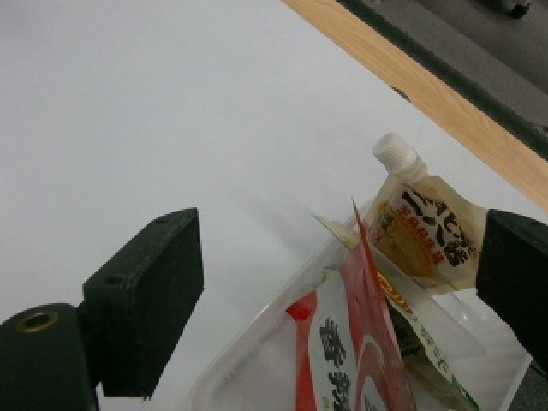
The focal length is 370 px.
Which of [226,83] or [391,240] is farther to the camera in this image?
[226,83]

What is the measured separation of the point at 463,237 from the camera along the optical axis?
0.211 meters

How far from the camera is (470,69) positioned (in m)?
1.348

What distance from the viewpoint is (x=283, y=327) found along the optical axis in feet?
0.980

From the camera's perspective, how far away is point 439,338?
27.1cm

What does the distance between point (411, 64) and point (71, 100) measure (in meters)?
0.399

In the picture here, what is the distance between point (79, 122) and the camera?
362mm

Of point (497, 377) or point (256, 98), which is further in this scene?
point (256, 98)

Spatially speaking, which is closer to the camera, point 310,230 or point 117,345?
point 117,345

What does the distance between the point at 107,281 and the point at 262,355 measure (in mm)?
243

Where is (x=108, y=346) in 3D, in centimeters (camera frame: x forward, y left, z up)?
(6.9, 2.9, -2.5)

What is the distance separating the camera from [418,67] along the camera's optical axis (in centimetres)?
47.5

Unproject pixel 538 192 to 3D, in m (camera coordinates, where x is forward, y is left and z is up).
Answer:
(0.409, -0.311, 0.015)

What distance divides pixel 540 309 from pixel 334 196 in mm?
283

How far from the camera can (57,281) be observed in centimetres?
29.9

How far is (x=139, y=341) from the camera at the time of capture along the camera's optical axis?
0.070m

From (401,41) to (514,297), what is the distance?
4.935ft

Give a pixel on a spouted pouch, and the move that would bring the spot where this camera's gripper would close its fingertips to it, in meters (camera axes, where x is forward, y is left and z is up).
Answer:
(420, 228), offset (0.135, -0.081, -0.009)
